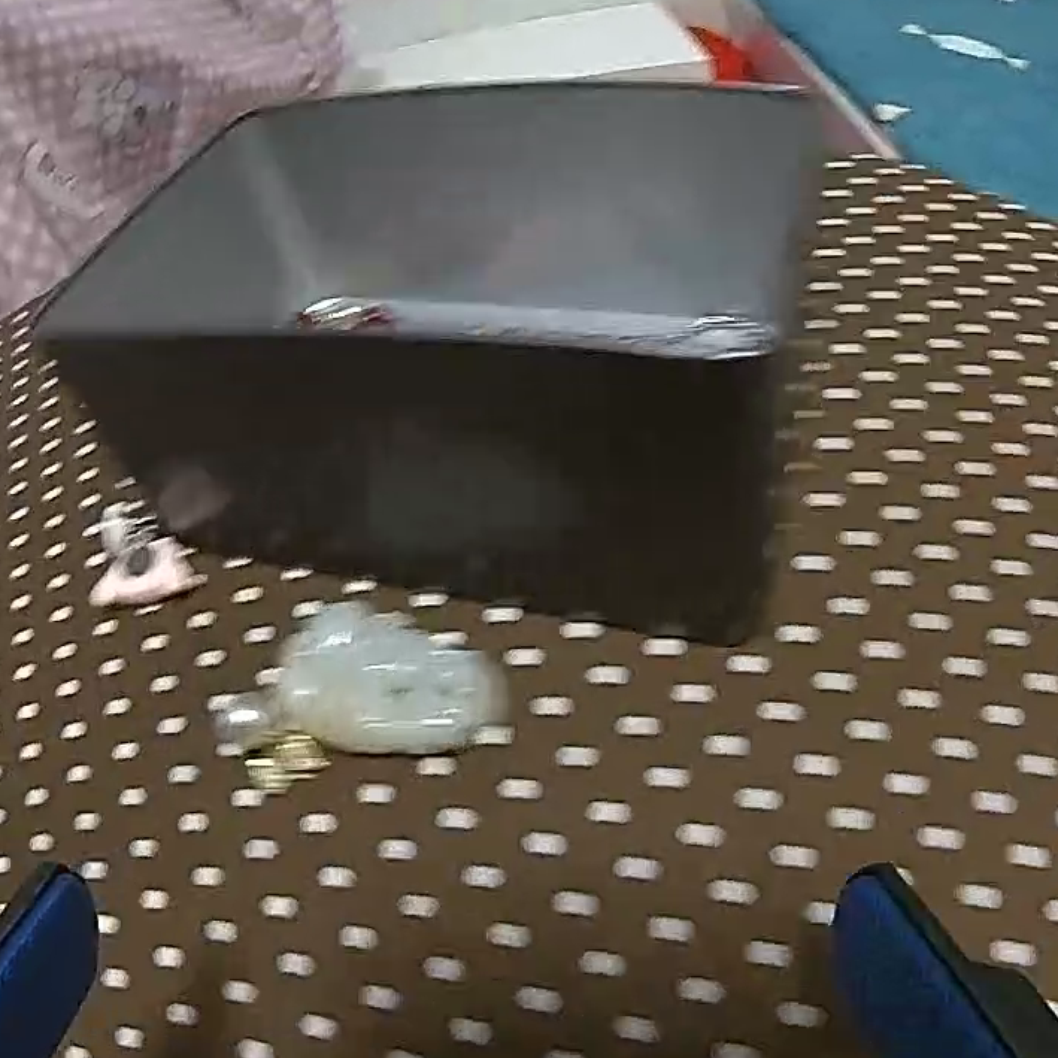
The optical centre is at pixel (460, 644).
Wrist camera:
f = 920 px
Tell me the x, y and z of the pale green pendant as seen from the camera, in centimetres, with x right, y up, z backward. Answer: (-1.4, -1.5, -16.9)
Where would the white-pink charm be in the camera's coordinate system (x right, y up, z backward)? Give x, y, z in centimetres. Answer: (-7.4, 1.2, -20.6)
